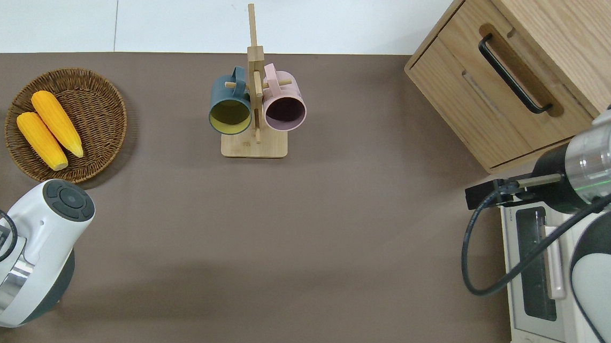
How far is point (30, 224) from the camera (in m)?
0.451
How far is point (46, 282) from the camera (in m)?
0.435
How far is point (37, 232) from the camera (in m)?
0.439
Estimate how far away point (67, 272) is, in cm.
47.0
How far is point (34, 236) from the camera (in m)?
0.437
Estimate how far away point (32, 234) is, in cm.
44.0
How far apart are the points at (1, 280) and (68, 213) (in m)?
0.099
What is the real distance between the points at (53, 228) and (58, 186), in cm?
5.6
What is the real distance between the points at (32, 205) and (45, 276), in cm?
8.8
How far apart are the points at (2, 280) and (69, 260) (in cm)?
8.1
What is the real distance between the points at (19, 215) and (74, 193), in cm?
6.7
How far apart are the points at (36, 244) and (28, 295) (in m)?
0.057
